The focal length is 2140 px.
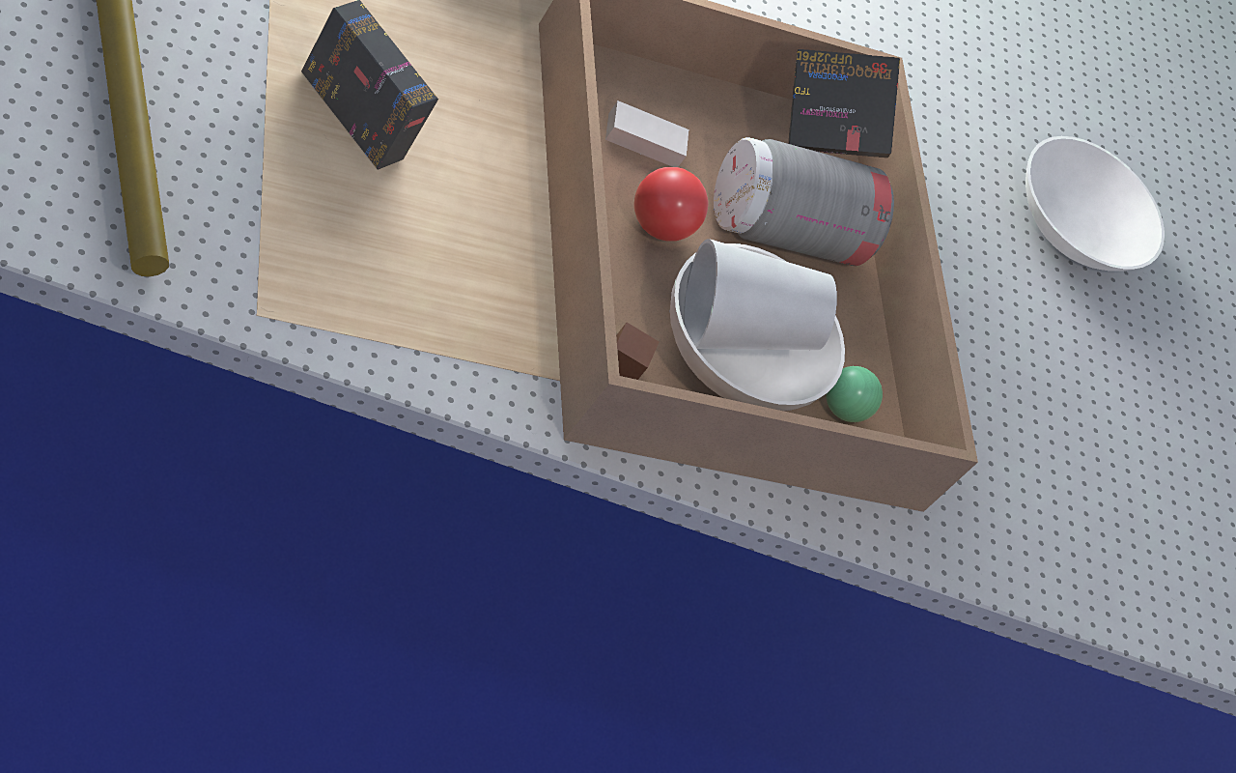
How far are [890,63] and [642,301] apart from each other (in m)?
0.281

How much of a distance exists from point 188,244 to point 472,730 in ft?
2.492

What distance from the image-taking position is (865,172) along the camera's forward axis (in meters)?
1.682

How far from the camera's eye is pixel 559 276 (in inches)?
62.15

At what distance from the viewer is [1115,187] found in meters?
1.918

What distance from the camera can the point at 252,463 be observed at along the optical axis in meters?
2.121

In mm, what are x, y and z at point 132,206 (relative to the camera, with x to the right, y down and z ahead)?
(-324, -120, 1428)

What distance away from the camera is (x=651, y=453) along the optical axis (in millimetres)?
1532

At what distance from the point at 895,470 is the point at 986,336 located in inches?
9.52

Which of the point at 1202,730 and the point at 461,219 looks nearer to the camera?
the point at 461,219

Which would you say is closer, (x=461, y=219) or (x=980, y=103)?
(x=461, y=219)

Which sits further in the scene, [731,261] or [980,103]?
[980,103]

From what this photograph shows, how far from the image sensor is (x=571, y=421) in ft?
4.931

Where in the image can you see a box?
(369, 84)

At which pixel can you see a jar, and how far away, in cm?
[803, 201], 164.7 cm

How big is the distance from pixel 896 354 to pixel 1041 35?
0.497 m

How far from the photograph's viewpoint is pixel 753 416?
1500 mm

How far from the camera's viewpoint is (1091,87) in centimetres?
202.6

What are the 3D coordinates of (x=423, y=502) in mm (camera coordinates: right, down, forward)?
(-199, 119, 2186)
